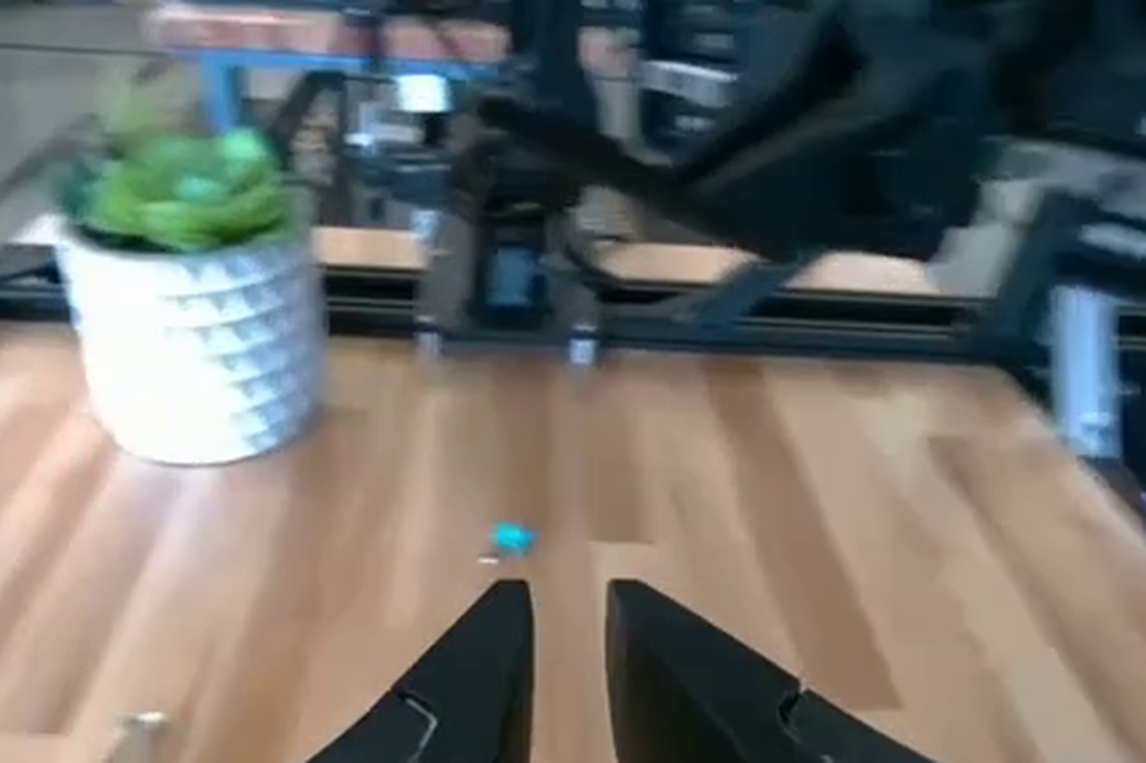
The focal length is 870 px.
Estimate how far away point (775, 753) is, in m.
0.064
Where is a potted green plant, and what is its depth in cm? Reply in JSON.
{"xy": [186, 236], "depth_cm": 41.5}
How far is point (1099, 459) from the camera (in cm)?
54.4
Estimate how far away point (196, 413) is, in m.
0.472
